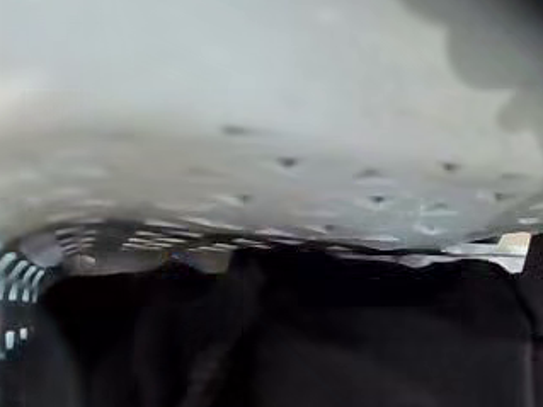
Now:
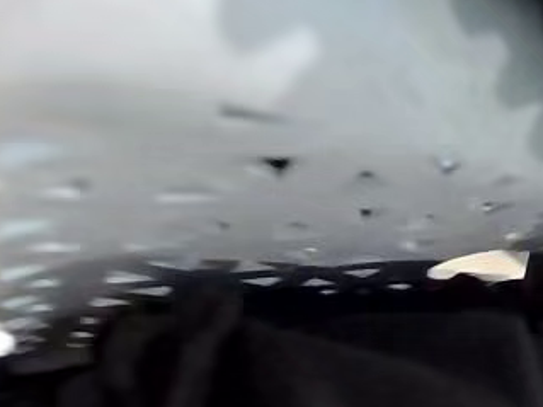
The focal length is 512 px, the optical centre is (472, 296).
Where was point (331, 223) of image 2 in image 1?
moved
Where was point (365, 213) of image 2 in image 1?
moved
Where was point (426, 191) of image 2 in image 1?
moved
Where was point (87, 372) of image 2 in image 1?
on the gripper
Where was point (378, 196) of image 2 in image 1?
moved
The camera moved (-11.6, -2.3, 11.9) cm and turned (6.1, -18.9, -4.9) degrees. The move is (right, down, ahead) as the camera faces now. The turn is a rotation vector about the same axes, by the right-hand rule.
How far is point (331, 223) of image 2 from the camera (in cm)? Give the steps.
In image 1: it moved, so can't triangulate
Estimated depth ≈ 8.0 cm
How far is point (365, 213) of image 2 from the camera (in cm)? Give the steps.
In image 1: it moved, so can't triangulate
Estimated depth ≈ 7.9 cm
